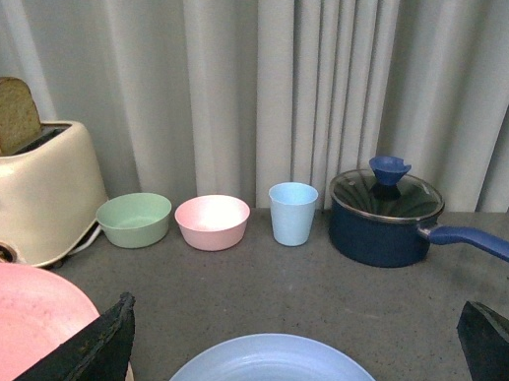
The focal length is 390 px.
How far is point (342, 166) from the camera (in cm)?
69.0
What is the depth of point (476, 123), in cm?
63.6
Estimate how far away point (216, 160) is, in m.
0.661
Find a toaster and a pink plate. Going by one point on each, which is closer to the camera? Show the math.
Toaster: pixel (27, 204), depth ≈ 49.8 cm
Pink plate: pixel (11, 312), depth ≈ 37.7 cm
Comparison: 37.7 < 49.8
Closer to the camera: pink plate
